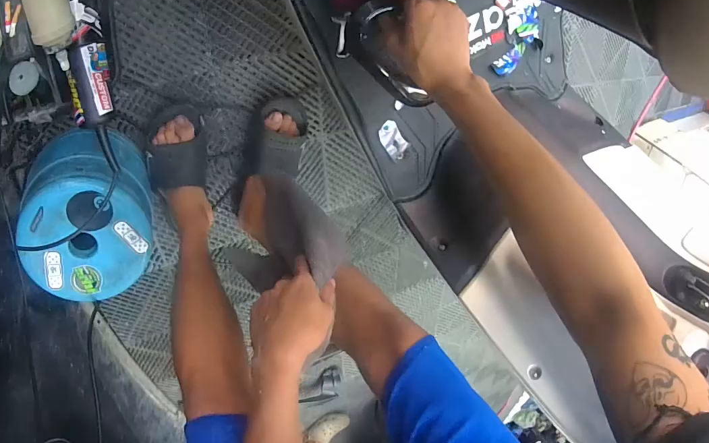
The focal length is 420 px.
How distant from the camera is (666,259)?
418 millimetres

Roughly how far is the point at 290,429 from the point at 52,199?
1.473 ft

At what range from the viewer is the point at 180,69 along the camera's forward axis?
0.647 metres

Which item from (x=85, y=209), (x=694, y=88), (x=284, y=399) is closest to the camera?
(x=694, y=88)

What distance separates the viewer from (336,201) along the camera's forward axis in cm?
96.6

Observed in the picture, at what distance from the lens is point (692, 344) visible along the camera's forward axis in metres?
0.321

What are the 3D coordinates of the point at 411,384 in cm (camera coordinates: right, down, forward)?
(6.4, 18.0, 43.3)

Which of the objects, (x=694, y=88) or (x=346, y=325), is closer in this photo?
(x=694, y=88)

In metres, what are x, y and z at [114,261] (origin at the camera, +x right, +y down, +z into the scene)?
(-0.379, 0.059, 0.575)

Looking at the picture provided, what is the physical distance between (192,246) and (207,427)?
1.084 ft

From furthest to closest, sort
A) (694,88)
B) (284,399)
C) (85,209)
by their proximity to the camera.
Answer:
1. (85,209)
2. (284,399)
3. (694,88)

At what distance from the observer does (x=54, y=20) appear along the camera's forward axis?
350mm

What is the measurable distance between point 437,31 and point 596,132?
0.419m

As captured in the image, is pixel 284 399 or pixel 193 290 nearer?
pixel 284 399

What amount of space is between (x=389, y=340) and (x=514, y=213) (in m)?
0.227

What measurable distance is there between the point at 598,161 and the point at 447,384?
1.264 ft

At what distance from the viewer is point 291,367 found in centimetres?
37.1

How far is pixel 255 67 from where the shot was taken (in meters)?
0.706

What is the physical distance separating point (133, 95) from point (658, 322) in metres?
0.780

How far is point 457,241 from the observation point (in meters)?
0.604

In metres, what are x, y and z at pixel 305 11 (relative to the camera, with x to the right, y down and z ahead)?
(-0.050, -0.220, 0.392)

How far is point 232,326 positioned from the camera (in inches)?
20.76
